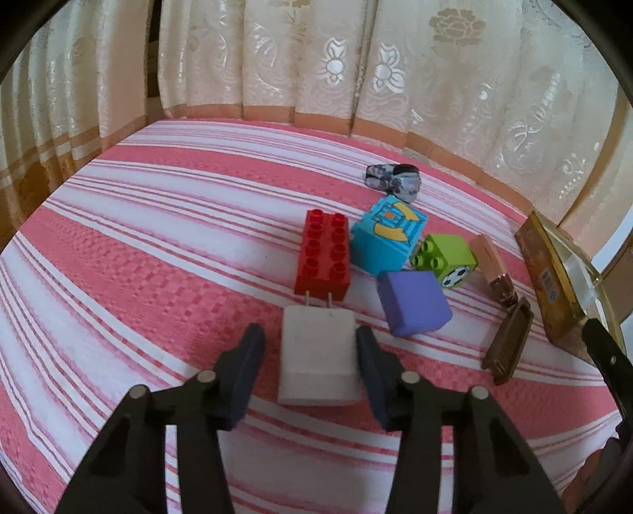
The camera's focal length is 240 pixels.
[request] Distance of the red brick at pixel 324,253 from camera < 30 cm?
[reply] Yep
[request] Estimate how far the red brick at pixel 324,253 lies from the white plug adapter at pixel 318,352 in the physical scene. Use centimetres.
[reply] Best guess: 6.5 cm.
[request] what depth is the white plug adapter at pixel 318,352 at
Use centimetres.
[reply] About 10.5 cm.
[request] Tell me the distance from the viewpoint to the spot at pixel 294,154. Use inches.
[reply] 11.1 in, roughly.
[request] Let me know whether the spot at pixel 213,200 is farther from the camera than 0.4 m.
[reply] Nope
